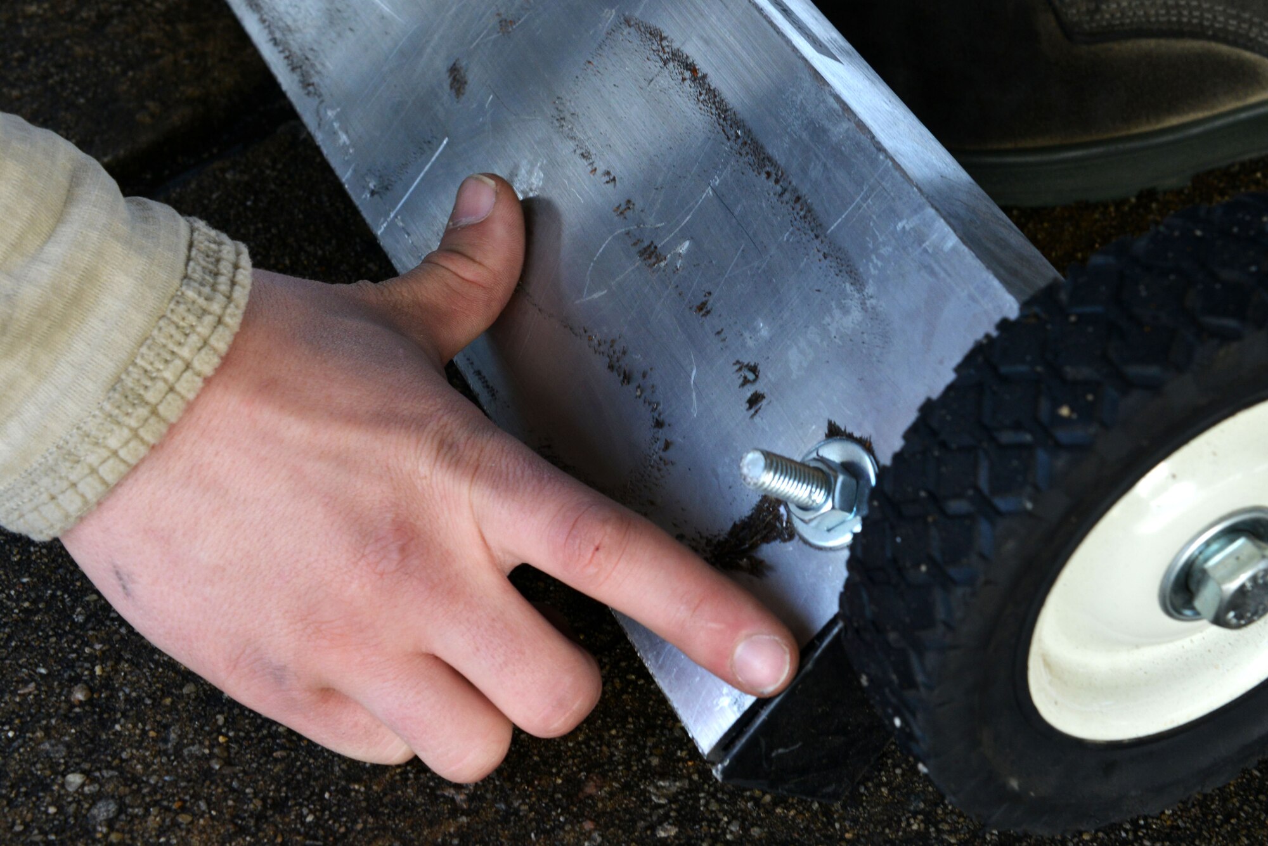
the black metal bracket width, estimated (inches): 1.6
